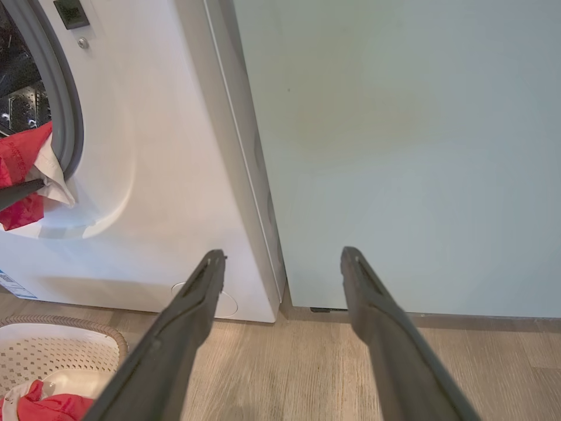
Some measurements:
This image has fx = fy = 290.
The estimated distance from pixel (81, 136) to the floor at pixel (491, 368) is 64.1 cm.
The grey gasket at pixel (73, 116) is at a depth of 28.8 cm.
Of the floor at pixel (491, 368) and pixel (533, 76), nearest the camera position is pixel (533, 76).
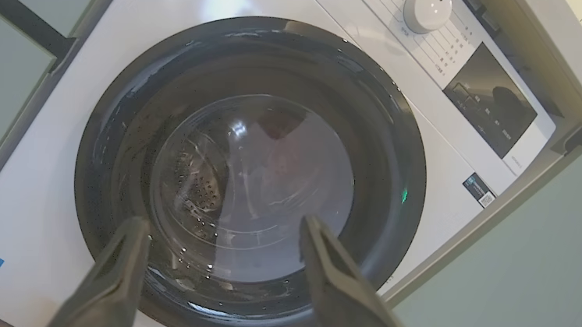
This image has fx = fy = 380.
The estimated distance from pixel (79, 136) to the door at pixel (253, 177) is 24.9 cm.
The door at pixel (253, 177) is at a depth of 57.1 cm.
Of pixel (182, 286) and pixel (79, 136), nearest the camera position is pixel (79, 136).
